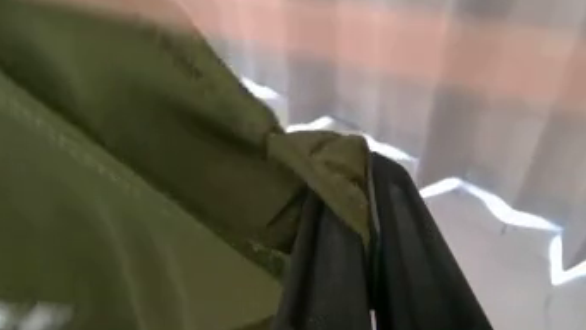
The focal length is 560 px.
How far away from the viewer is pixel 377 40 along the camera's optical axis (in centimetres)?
128.5

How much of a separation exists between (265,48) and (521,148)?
28.12 inches

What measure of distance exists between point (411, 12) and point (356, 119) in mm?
388

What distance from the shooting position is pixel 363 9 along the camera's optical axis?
1260 millimetres

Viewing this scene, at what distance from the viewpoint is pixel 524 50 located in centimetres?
106.1

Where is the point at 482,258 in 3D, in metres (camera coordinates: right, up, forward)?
(0.437, -0.215, 1.259)

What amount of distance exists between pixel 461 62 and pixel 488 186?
346 mm

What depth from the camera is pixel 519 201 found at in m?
1.27

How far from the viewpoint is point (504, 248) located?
50.12 inches

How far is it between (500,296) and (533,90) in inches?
17.70

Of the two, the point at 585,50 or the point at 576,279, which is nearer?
the point at 585,50

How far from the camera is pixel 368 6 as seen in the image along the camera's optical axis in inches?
48.99

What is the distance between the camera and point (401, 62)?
4.175 feet

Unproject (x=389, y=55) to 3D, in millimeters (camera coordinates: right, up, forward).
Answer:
(224, 253, 1287)

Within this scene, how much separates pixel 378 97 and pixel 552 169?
0.44m

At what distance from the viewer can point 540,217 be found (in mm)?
1274

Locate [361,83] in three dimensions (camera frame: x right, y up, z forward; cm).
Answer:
(17.4, 20.5, 139.9)

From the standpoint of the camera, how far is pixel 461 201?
136.4cm

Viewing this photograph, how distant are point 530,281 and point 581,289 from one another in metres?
0.11
